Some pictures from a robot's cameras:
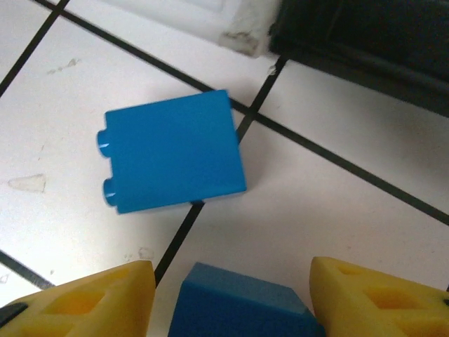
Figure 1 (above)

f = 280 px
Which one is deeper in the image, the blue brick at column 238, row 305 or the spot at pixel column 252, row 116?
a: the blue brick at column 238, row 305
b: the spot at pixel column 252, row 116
b
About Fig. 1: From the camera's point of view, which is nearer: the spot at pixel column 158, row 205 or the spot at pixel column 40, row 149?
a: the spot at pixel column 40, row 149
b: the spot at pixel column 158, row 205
b
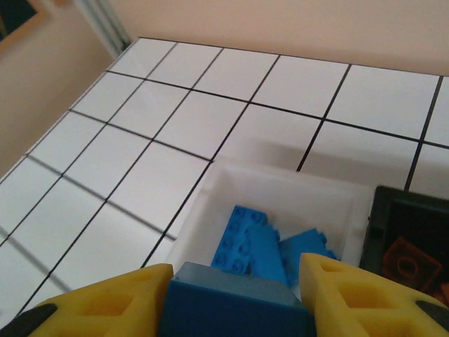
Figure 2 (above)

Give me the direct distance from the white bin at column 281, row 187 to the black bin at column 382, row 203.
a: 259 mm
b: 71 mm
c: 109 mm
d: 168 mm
b
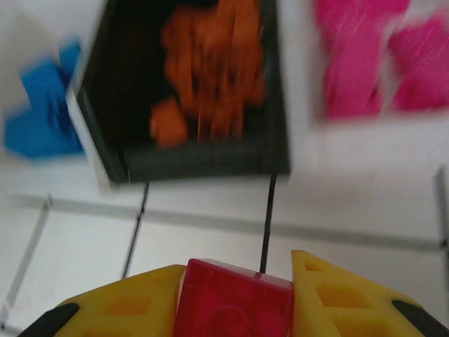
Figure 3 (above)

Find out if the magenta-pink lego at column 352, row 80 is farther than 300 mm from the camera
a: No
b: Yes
a
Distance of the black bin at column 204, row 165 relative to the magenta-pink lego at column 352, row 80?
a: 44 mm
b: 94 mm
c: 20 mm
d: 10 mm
b
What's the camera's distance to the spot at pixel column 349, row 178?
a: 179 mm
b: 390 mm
a
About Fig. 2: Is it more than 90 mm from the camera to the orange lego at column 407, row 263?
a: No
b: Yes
b
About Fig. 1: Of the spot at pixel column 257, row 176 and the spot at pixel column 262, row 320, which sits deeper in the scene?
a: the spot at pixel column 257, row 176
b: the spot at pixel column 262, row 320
a
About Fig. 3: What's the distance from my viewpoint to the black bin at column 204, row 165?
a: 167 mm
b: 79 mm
a
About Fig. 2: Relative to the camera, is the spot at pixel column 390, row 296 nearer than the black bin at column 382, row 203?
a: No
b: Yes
b
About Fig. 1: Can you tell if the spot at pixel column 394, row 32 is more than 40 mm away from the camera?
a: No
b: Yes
b
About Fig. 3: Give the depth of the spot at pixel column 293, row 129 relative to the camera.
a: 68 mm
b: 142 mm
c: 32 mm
b
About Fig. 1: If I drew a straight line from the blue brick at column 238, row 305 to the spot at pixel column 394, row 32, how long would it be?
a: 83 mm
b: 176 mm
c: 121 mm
a
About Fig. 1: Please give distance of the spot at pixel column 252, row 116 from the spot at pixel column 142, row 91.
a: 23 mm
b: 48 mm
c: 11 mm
b
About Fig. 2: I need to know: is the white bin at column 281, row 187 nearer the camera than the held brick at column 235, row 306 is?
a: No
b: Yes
a
